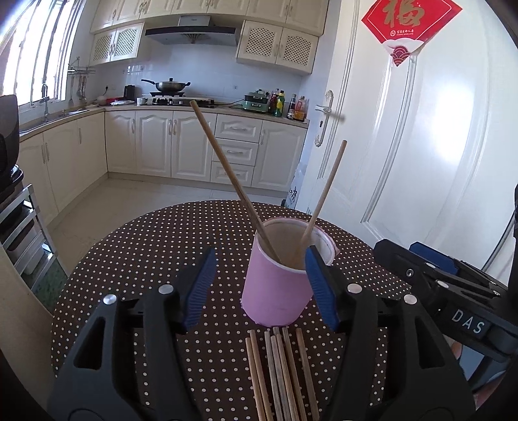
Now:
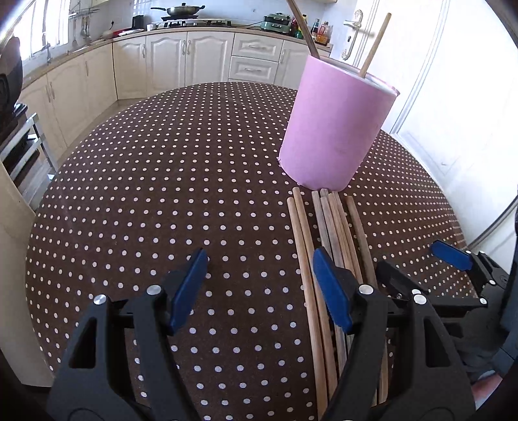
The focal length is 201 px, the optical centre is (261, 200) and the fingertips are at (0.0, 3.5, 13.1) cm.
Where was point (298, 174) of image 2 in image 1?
[255, 317]
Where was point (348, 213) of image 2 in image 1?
[297, 345]
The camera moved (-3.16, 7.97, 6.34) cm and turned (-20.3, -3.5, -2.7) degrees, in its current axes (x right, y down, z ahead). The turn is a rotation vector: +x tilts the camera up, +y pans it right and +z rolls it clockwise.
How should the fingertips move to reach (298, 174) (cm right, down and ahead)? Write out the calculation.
In image 1: (255, 317)
Lens distortion: too large to triangulate
Depth ≈ 17.7 cm
Right of the camera ≈ 3.4 cm
Down from the camera ≈ -2.4 cm
From the fingertips = (right, down, depth) - fingertips = (3.4, -2.4, 17.7) - (0.0, 3.5, 13.1) = (3.4, -5.9, 4.6) cm
Would closing now pinch that exact spot? no
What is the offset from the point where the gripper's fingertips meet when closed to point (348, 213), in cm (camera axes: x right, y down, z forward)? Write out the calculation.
In image 1: (297, 345)
Lens distortion: large, but it mostly cancels out here
Without the rotation = (297, 345) rotated by (20.3, 3.5, 2.7) degrees = (299, 258)
Disparity in x = 299 - 348 = -49 px
Pixels from centre = 299 - 261 = 38 px
Depth = (focal length · move right - pixels from centre · move ahead) / disparity = (201 · (-3.16) - 38 · 6.34) / (-49) = (-635.16 - 240.92) / (-49) = -876.08 / (-49) = 17.9 cm
Right of the camera ≈ 8.4 cm
Down from the camera ≈ 1.2 cm
From the fingertips = (right, down, depth) - fingertips = (8.4, 1.2, 17.9) - (0.0, 3.5, 13.1) = (8.4, -2.3, 4.8) cm
Would closing now pinch that exact spot? no
